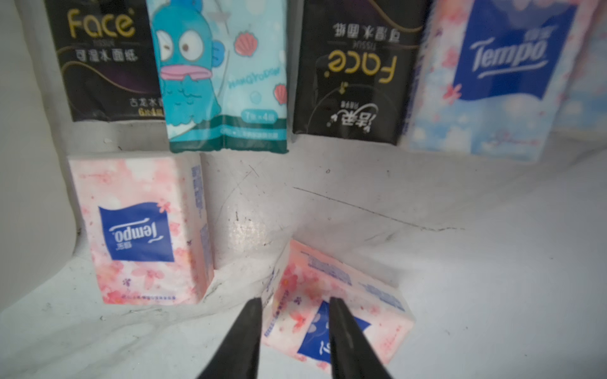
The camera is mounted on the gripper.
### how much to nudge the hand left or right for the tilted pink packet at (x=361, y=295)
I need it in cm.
Right: 3.0 cm

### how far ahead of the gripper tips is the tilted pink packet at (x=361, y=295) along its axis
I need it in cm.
0.7 cm

